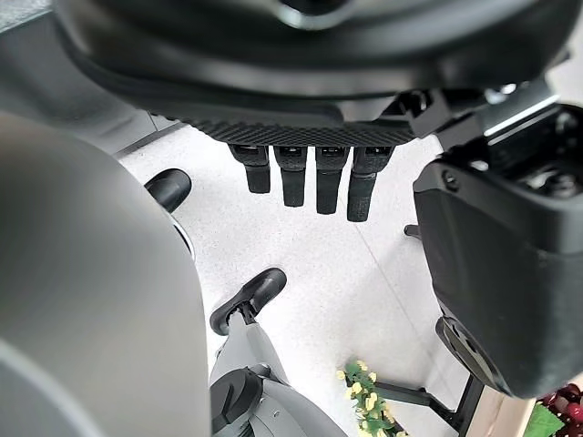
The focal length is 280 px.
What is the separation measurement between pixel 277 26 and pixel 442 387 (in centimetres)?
104.1

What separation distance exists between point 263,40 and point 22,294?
11.0cm

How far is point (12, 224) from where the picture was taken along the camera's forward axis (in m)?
0.098

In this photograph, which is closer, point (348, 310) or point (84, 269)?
point (84, 269)

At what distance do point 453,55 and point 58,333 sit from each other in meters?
0.131

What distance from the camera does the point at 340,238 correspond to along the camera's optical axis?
0.686 metres

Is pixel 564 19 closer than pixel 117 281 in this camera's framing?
Yes

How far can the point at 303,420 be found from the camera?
0.250 m

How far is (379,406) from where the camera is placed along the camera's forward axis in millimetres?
596

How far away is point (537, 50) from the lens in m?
0.045

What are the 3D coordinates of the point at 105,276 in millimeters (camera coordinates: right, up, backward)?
(-82, -20, -112)

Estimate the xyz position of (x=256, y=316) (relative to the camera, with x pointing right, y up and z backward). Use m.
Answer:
(-0.113, -0.201, -0.627)

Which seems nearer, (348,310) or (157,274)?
(157,274)

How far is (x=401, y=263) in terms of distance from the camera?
0.753m

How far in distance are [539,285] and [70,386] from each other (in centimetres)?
12.8

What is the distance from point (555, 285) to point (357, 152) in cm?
9.3

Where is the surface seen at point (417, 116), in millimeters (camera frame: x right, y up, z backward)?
(26, 26, -64)

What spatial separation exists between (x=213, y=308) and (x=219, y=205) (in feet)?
0.726

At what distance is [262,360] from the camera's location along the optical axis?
379 millimetres

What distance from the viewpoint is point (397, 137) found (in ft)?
0.263

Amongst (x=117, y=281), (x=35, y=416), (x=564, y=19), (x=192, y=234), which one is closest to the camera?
(x=564, y=19)

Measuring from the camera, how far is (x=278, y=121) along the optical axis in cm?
6.4

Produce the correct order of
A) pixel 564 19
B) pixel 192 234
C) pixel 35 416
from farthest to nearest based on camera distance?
pixel 192 234, pixel 35 416, pixel 564 19
